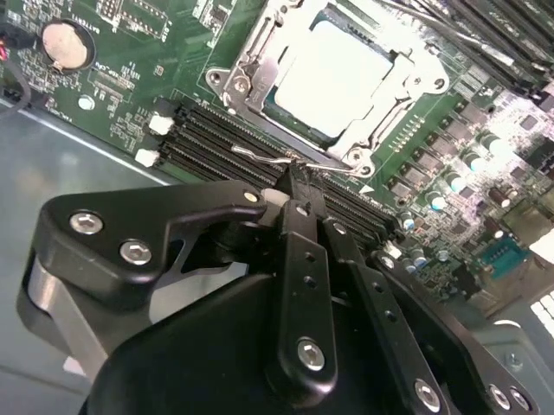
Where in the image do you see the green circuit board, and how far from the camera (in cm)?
[138, 79], 17.0 cm

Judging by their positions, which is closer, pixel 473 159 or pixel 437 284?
pixel 473 159

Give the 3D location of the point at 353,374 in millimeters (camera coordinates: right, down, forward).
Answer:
(16, 35, 71)

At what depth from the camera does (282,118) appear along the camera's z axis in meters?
0.176

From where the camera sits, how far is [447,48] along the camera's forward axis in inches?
6.18

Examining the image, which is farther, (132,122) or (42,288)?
(132,122)

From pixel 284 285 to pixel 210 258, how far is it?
0.117ft

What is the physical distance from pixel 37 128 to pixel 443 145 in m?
0.207

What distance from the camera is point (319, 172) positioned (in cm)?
19.4

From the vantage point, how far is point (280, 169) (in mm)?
192

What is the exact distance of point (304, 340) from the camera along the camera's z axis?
0.065 m

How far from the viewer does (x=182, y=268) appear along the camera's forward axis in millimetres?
99

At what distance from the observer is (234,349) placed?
0.211 ft

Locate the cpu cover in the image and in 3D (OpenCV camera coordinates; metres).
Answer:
(394,81), at (0.056, -0.058, 0.160)

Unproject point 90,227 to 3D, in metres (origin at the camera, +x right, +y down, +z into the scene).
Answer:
(-0.038, 0.004, 0.070)

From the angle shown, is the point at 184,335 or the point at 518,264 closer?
the point at 184,335

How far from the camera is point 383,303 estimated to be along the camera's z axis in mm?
88

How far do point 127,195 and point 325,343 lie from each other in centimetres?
5.7

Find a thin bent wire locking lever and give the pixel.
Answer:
[273, 161]

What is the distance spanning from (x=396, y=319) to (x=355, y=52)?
119 mm
